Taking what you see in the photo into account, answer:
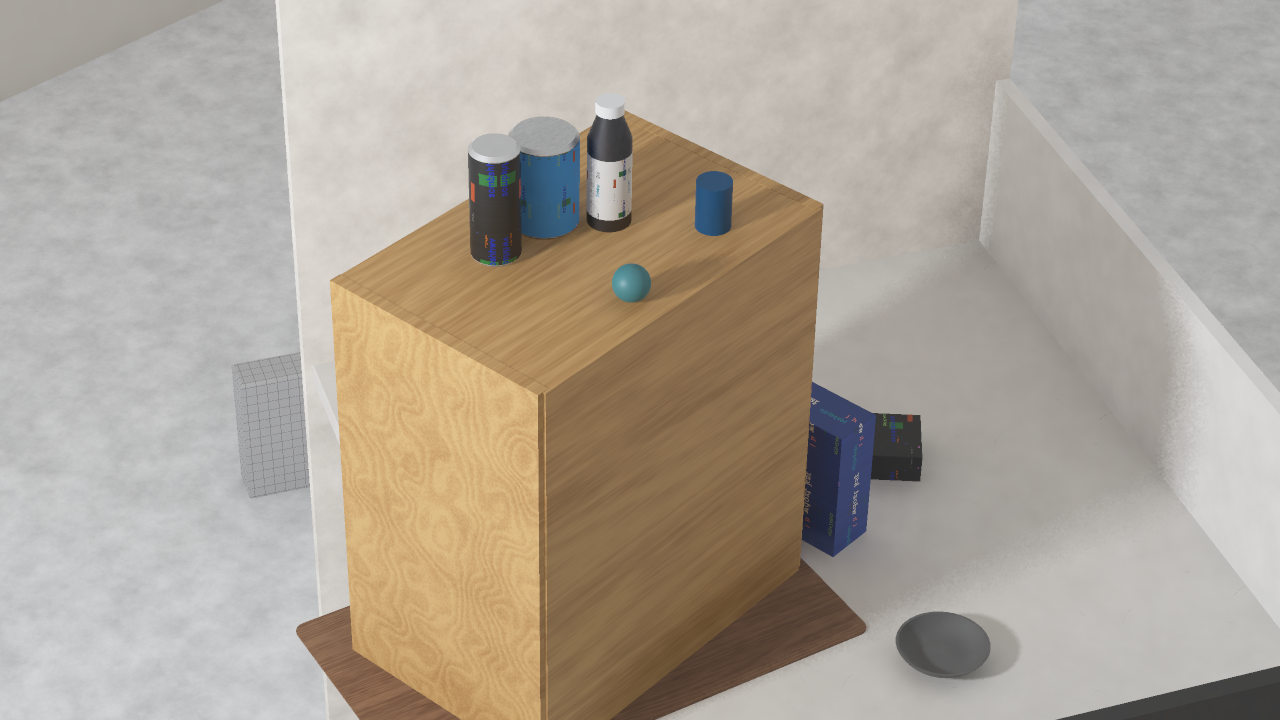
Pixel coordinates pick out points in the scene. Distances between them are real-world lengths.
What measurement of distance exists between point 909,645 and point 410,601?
575mm

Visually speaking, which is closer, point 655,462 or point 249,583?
point 655,462

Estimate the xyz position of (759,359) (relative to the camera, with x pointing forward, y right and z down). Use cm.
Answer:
(301.3, 12.8, -0.1)

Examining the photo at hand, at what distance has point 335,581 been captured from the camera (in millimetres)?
3822

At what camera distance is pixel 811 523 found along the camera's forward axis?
3.310 meters

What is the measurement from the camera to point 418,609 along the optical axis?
9.962 ft

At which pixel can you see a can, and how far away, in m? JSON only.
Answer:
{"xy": [548, 176], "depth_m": 2.877}

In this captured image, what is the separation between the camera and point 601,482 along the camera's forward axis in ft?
9.401

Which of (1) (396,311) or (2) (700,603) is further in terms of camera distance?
(2) (700,603)

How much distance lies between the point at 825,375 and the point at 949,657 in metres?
0.543

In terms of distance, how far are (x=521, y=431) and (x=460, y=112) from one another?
2.594 feet

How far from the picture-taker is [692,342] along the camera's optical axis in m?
2.891

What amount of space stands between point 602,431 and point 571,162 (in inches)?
11.12

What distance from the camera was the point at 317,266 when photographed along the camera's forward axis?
11.518ft

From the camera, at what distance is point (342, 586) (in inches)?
150.86

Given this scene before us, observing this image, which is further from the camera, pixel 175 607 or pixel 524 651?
pixel 175 607

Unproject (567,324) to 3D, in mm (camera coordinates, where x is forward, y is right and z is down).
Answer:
(2809, -73, -36)

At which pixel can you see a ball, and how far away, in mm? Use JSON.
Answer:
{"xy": [631, 283], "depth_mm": 2814}

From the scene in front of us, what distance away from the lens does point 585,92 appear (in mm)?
3492
